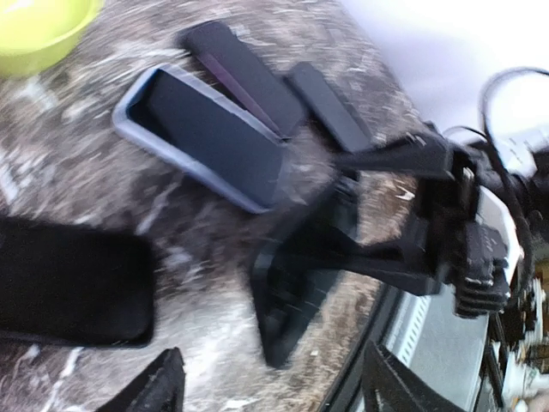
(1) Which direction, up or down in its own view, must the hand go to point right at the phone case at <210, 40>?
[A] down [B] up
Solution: [B] up
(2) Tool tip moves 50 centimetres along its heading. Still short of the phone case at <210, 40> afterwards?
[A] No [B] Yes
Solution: [A] No
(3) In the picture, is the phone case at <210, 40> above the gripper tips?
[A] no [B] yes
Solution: [B] yes
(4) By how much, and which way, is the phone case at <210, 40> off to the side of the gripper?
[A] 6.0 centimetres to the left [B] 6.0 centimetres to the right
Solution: [A] 6.0 centimetres to the left
